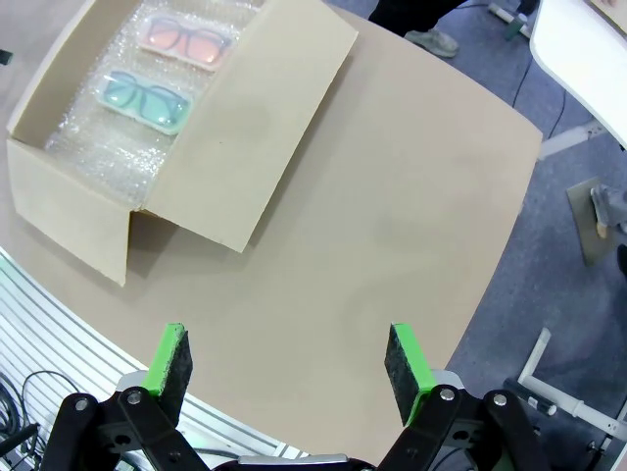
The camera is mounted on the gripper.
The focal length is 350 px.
Camera distance of the pink case at (187, 40), in centimetres? Digits only.
Answer:
43
The pink case at (187, 40) to the table at (392, 217), how far, in centimetres? Digits only.
Answer:
38
What's the range from the camera to the table at (392, 217), in centimetres? Digits only.
Answer:
46
Identify the one closer to the camera: the spot at (555, 248) or the spot at (275, 287).
Answer:
spot at (275, 287)
How far is the spot at (571, 202) from where the picture was taken, in centimetres? Digits only.
Answer:
143
Estimate depth: the spot at (300, 275). In centimetres, please. Digits only.
Answer:
45
Give the depth of the spot at (145, 37) relative to the camera. In centimetres, please. Digits only.
Answer:
43
